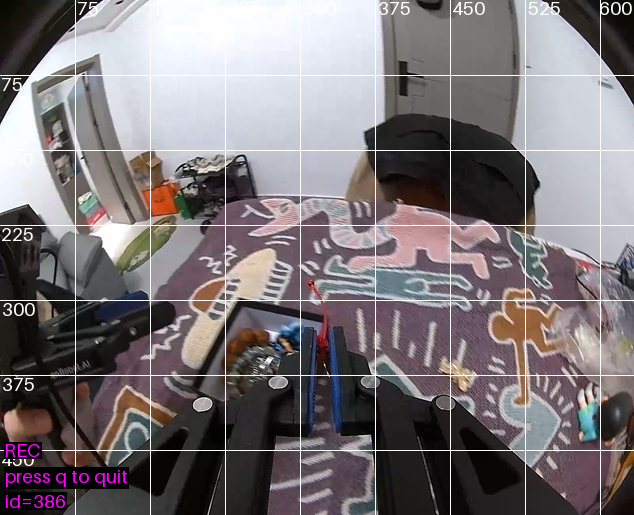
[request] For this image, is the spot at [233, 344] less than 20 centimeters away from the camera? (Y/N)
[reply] N
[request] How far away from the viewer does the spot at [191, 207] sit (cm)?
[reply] 190.2 centimeters
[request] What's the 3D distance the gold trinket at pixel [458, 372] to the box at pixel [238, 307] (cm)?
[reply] 25.6 centimeters
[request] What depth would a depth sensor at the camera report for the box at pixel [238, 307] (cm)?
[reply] 25.6 centimeters
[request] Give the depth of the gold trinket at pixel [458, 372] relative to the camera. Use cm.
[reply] 22.4 centimeters
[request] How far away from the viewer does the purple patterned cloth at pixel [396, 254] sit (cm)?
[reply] 37.2 centimeters
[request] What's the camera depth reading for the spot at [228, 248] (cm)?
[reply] 41.5 centimeters
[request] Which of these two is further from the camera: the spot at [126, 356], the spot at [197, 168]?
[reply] the spot at [197, 168]
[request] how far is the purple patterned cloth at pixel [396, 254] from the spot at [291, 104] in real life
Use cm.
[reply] 147.6 centimeters
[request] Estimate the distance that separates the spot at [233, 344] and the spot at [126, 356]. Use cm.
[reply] 19.8 centimeters
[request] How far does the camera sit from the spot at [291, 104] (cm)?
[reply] 132.7 centimeters
